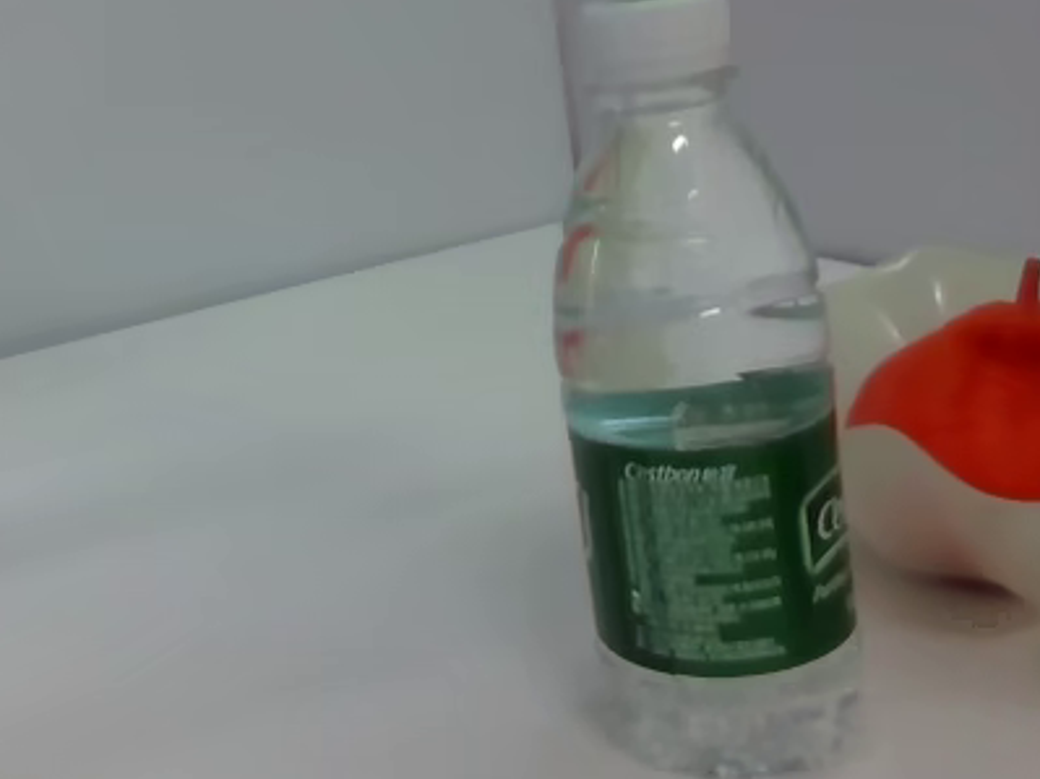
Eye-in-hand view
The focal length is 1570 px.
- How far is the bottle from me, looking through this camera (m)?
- 0.338 meters or so.
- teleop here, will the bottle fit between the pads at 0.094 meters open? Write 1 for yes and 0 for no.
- 1
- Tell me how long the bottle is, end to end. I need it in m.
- close to 0.175 meters
